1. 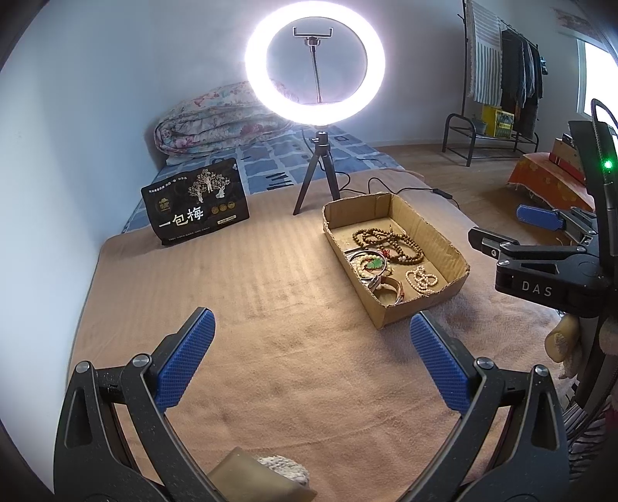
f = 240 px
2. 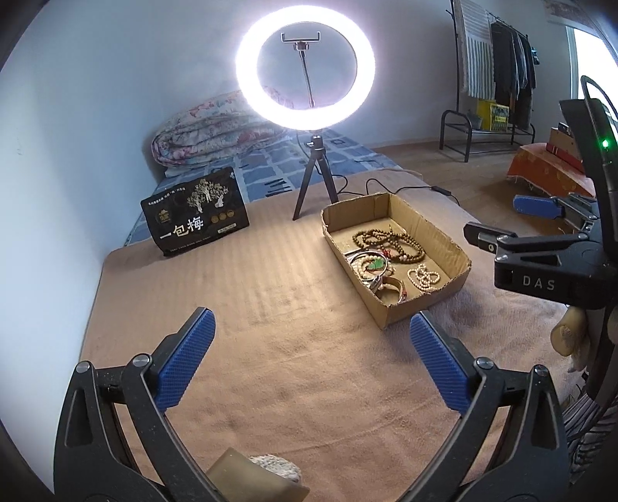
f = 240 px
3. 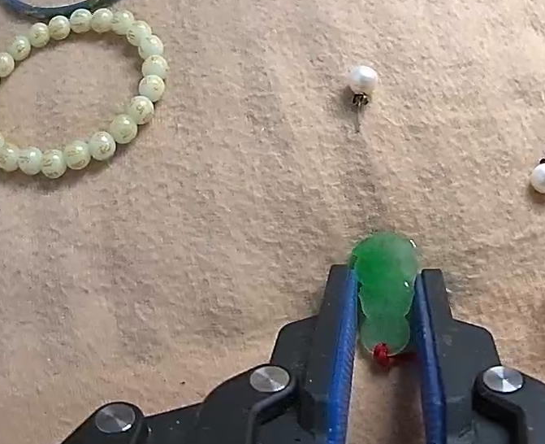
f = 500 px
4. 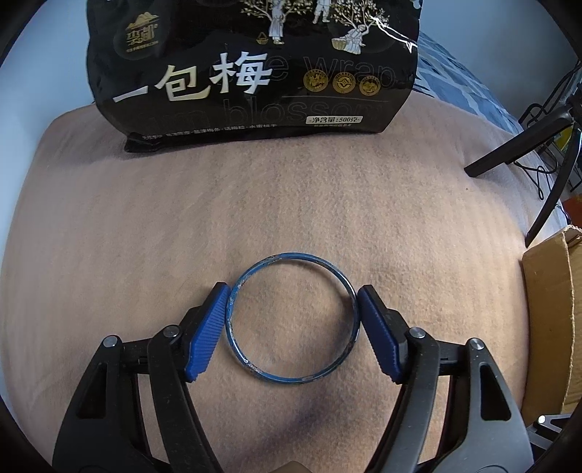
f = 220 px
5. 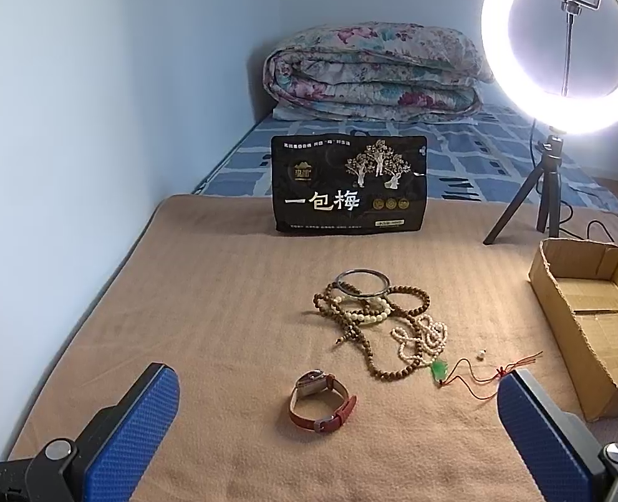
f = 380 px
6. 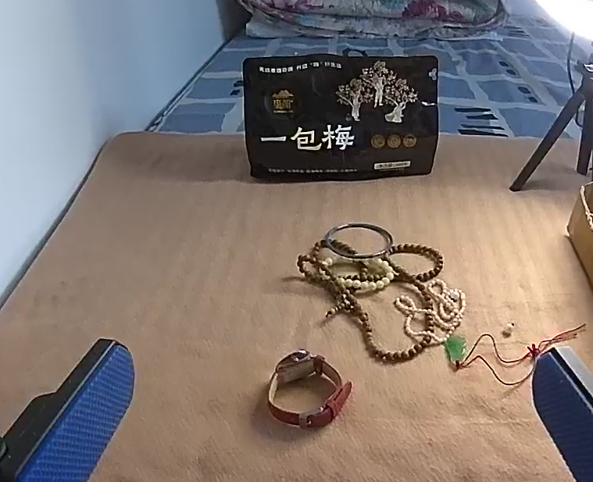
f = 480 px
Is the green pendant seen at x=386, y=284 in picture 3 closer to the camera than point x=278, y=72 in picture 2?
yes
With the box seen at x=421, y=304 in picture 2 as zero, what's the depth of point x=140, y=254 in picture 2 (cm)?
about 23.2 centimeters
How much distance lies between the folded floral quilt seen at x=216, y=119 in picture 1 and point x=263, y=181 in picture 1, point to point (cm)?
about 54.8 centimeters
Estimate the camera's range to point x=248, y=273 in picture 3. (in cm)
about 12.3 centimeters
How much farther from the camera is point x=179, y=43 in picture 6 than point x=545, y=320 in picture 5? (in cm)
51.1 centimeters
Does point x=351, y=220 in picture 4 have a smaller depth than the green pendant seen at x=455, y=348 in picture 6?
yes
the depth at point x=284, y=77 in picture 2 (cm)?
about 133.1 centimeters
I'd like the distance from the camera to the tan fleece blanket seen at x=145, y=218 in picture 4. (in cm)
about 12.9 centimeters
